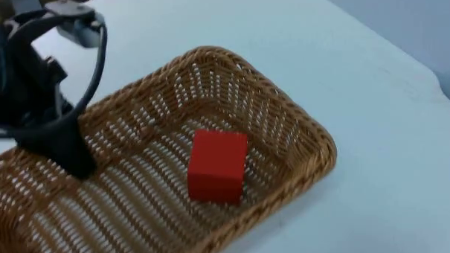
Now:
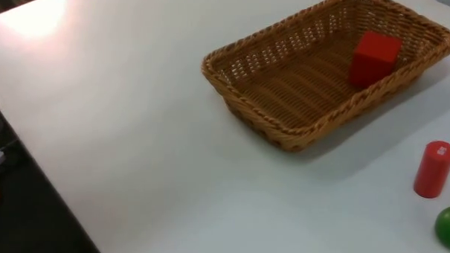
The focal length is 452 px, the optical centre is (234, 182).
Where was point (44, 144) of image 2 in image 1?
out of view
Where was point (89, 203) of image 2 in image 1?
out of view
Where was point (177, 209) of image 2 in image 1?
out of view
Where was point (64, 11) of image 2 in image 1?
hidden
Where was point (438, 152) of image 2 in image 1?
out of view
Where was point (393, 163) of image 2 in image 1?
out of view
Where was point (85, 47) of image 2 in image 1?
hidden
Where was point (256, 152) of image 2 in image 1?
out of view
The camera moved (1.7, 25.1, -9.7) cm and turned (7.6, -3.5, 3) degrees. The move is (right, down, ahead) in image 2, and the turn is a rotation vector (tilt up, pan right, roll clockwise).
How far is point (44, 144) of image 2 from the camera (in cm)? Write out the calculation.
Match in image 1: out of view, so can't triangulate
Depth by eye ≈ 58.3 cm
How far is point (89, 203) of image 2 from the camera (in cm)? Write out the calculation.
Match in image 1: out of view, so can't triangulate
Depth by eye ≈ 51.2 cm
